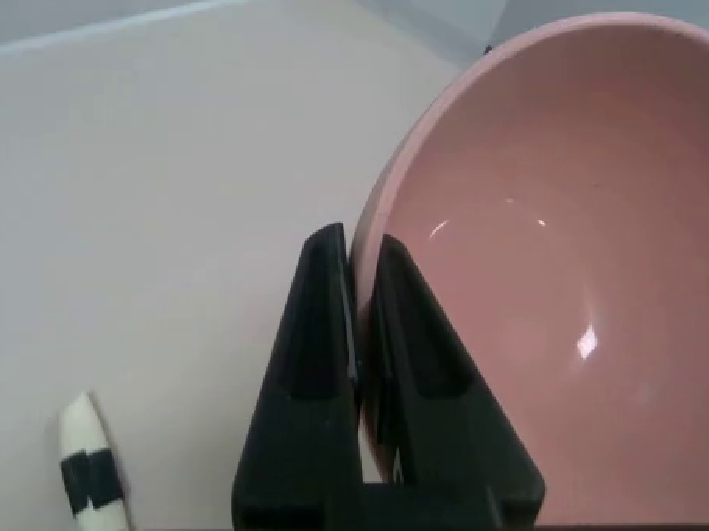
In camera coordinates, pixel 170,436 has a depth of 268 mm.
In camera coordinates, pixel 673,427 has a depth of 159 mm.
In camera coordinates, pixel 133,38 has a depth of 493 mm.
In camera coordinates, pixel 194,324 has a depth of 319 mm.
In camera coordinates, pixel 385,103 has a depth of 556 mm.
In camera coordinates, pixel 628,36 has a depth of 127 mm.
